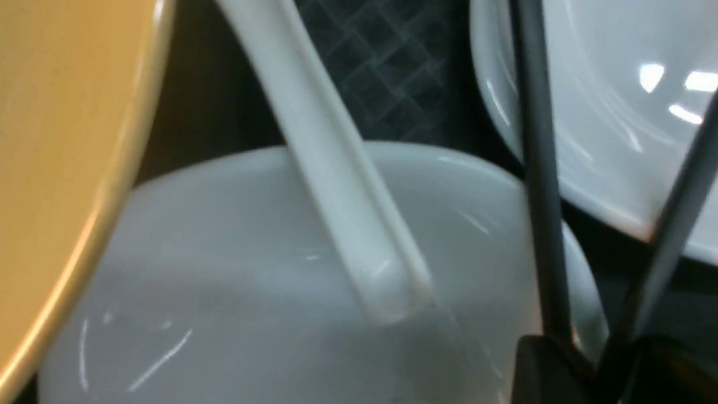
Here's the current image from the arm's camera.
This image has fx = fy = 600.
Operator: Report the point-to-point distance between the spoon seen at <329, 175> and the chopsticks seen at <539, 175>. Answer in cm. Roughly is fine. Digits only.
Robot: 5
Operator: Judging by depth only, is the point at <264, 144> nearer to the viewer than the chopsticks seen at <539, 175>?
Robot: no
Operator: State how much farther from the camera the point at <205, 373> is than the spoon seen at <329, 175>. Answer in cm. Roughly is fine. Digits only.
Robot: 2
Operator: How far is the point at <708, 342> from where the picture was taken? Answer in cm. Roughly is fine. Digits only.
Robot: 15
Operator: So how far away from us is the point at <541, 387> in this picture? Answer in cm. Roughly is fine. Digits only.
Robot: 9
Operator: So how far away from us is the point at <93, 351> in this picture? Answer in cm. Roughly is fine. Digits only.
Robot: 15
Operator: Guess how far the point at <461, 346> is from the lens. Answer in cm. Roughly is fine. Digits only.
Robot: 14
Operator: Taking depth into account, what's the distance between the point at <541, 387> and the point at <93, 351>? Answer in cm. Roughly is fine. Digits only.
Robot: 11
